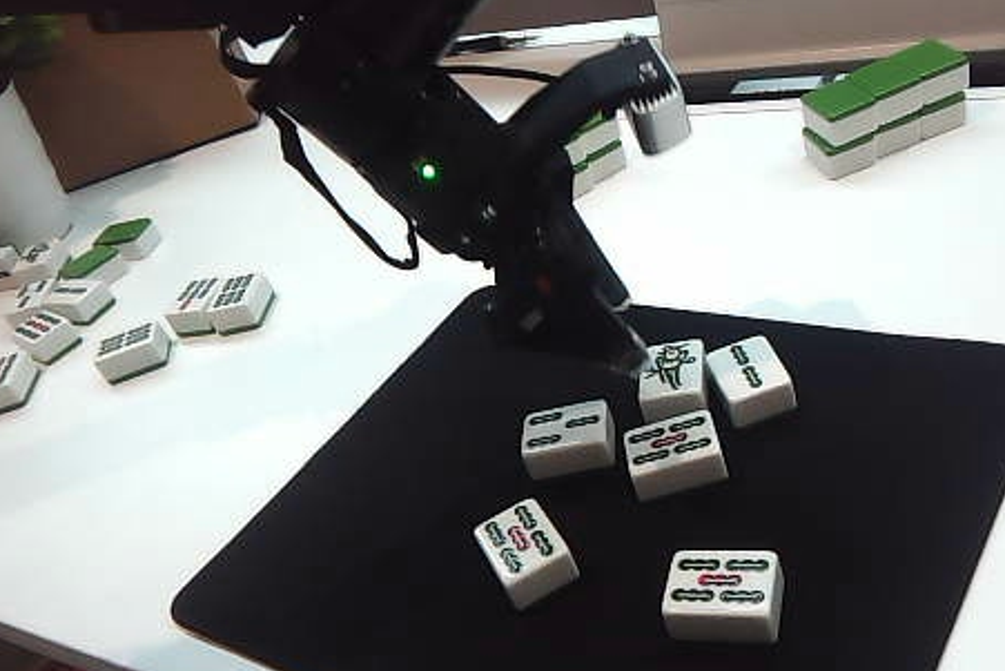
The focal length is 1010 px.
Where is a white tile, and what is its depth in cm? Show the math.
Location: (529, 556)
Edges: (495, 570), (557, 535)
Size in pixels = √((557 - 495)² + (570 - 535)²) = 71 px
Real size ≈ 3.1 cm
Depth = focal length × real size / size in pixels = 1010 × 3.1 / 71 = 44.1 cm
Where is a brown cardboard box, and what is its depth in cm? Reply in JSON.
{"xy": [119, 103], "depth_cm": 102.2}
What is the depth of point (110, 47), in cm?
99.0
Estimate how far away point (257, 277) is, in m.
0.735
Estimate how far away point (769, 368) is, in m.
0.491
